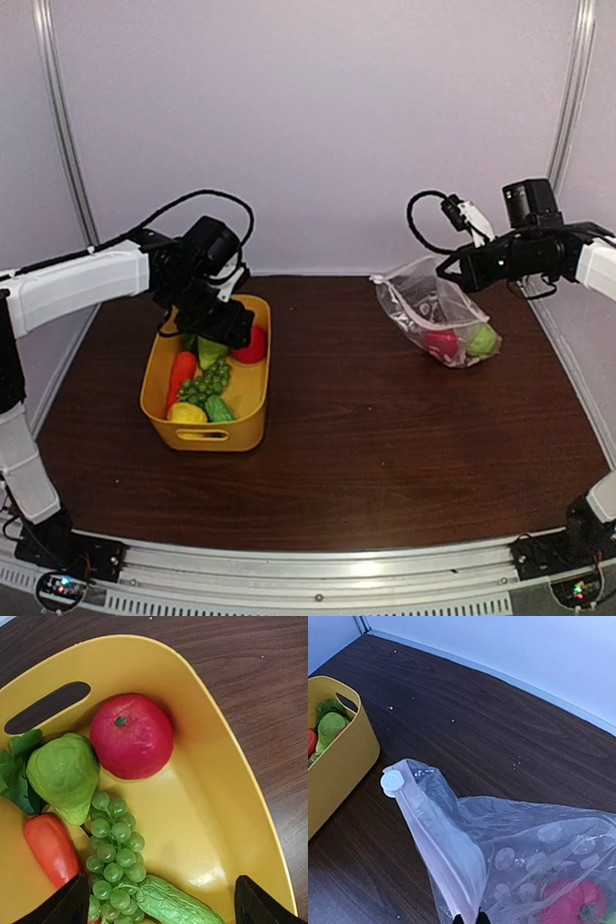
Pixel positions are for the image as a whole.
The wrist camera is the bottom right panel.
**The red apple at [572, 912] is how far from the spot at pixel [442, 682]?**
46.7 centimetres

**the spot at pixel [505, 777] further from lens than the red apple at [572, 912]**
yes

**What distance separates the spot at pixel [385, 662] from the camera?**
61.9 centimetres

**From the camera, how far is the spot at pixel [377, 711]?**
52.7 centimetres

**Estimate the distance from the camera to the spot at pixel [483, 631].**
48.7 centimetres

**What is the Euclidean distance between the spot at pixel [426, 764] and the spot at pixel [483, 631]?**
28.6 centimetres

